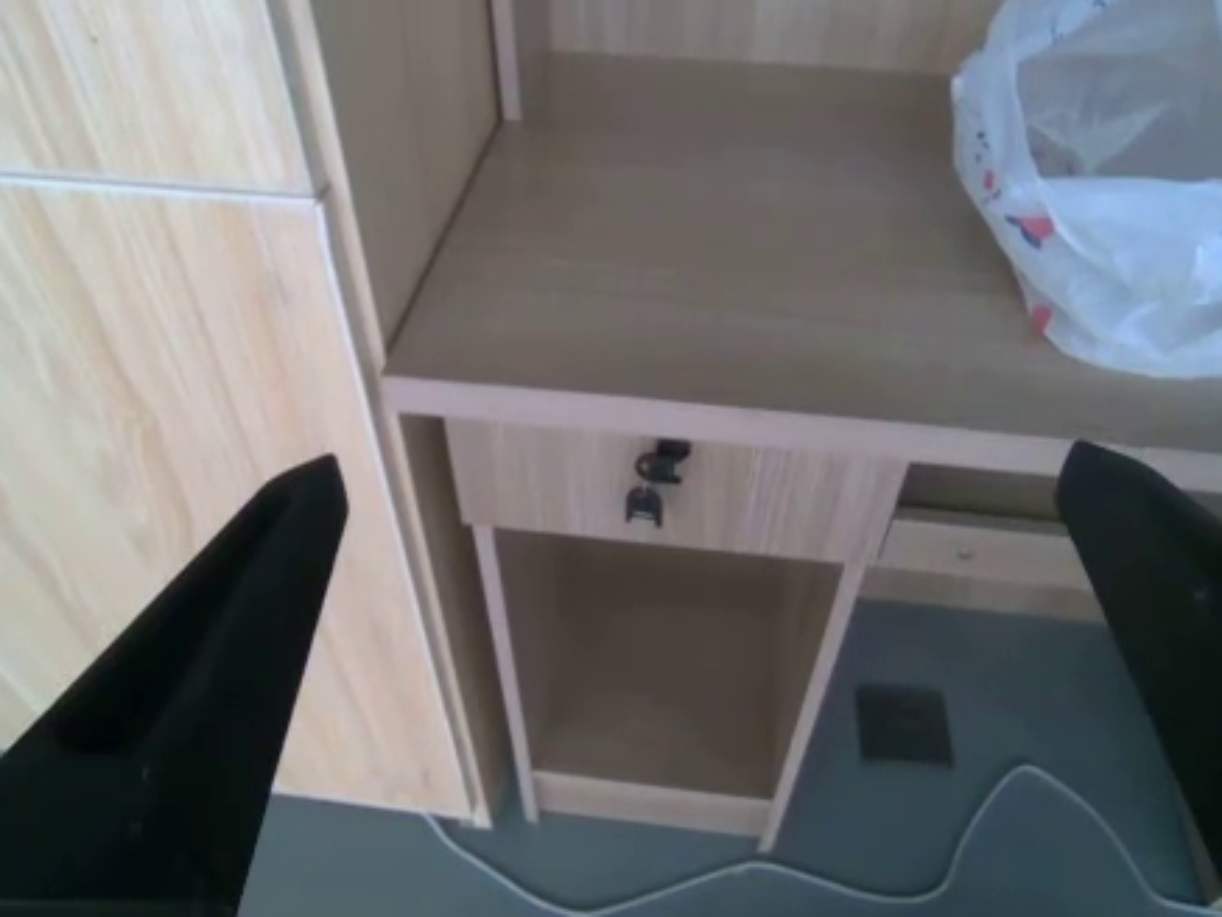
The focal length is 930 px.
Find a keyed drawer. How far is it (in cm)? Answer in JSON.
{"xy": [764, 501], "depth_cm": 58.1}
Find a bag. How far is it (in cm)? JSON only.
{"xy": [1167, 138], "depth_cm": 60.3}
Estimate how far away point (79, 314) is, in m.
0.52
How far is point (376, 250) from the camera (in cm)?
50.5
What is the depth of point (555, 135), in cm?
69.9
